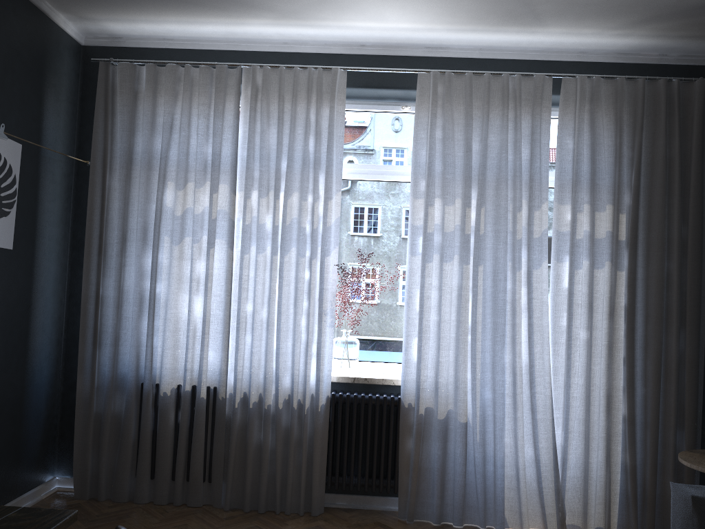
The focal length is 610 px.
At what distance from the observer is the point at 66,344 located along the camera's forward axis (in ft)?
13.2

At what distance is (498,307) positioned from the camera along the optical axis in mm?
3704

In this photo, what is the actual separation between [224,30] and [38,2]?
1.06m

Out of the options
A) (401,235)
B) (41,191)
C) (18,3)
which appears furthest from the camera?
(401,235)

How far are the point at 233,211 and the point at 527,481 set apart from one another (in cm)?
244

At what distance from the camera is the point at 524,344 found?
374cm

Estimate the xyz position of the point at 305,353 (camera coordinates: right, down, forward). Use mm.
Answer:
(-292, 487, 3778)

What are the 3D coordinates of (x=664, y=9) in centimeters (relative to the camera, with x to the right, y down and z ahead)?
(170, -145, 334)

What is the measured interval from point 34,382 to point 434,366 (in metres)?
2.44

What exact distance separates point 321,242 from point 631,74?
228 centimetres

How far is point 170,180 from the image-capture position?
3903 millimetres

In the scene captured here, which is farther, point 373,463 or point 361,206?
point 361,206

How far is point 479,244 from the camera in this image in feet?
12.2

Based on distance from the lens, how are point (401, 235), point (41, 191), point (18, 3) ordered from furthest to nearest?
point (401, 235), point (41, 191), point (18, 3)

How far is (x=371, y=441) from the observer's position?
12.9 ft

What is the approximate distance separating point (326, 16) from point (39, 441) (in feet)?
10.3

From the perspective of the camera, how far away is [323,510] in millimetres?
3828

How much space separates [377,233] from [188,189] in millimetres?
1284

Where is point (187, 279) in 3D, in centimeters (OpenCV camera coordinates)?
(-105, 3, 388)

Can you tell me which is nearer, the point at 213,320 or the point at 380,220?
the point at 213,320

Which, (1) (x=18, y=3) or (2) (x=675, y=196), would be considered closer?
(1) (x=18, y=3)

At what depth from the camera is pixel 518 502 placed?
3.65 meters

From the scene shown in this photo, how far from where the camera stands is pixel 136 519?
3548mm
